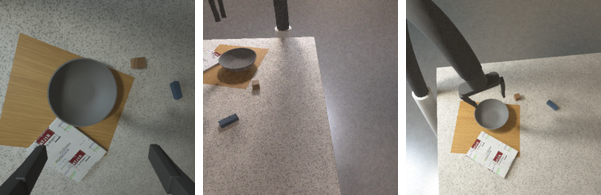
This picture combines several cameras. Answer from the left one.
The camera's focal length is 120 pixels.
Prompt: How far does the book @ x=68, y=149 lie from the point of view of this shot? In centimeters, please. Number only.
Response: 32.0

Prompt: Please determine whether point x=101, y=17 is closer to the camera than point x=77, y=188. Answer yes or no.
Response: yes

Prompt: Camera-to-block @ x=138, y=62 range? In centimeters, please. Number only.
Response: 30.4

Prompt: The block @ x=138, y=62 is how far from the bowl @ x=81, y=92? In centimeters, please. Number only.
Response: 16.5

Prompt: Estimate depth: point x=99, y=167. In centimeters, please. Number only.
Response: 37.7

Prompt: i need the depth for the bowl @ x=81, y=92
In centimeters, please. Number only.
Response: 30.2

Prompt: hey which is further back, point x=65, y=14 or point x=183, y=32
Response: point x=183, y=32

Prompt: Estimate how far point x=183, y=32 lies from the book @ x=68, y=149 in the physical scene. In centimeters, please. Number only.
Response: 48.2

